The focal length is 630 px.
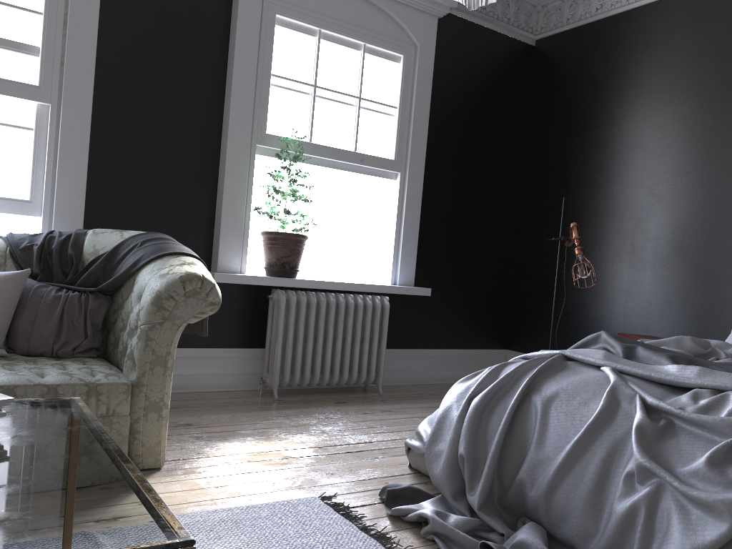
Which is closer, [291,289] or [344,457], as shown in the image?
[344,457]

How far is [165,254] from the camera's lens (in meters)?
3.30

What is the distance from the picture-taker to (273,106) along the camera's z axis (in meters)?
4.89

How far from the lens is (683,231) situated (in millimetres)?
5085

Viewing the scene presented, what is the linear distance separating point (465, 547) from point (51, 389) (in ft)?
6.05

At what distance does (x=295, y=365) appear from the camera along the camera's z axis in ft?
15.9

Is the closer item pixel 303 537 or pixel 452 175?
pixel 303 537

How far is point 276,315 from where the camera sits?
15.8ft

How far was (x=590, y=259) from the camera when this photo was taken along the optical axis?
228 inches

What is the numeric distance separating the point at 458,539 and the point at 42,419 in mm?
1506

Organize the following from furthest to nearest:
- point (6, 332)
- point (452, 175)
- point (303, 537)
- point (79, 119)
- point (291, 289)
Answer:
point (452, 175)
point (291, 289)
point (79, 119)
point (6, 332)
point (303, 537)

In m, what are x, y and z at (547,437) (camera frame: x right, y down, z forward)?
(0.74, 0.61, 2.58)

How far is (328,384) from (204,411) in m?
1.18

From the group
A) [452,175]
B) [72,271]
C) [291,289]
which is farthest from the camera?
[452,175]

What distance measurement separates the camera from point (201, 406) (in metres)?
4.33

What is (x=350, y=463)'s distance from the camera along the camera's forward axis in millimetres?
3352

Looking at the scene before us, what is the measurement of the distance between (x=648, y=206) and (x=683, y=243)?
46 cm

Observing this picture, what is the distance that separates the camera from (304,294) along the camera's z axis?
15.8 ft

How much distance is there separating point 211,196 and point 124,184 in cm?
62

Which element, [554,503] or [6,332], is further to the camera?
[6,332]

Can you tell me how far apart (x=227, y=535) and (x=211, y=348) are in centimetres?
262

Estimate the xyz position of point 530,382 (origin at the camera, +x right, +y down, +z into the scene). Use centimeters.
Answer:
(73, 43, 283)

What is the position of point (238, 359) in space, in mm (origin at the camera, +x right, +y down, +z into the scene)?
(-996, 568, 4947)
